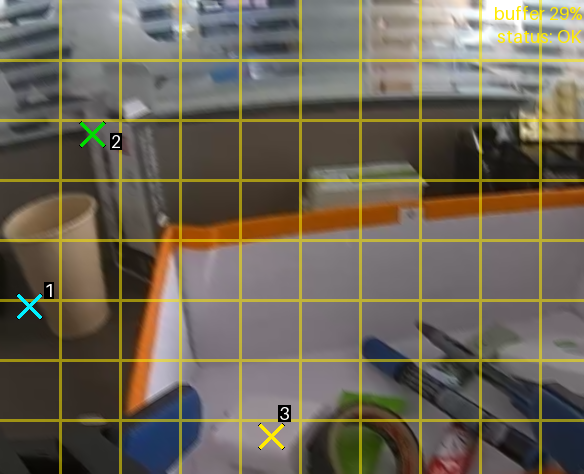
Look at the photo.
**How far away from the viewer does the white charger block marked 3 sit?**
0.231 metres

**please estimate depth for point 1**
0.417 metres

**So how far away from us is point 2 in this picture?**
0.400 metres

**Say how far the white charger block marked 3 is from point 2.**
0.291 metres

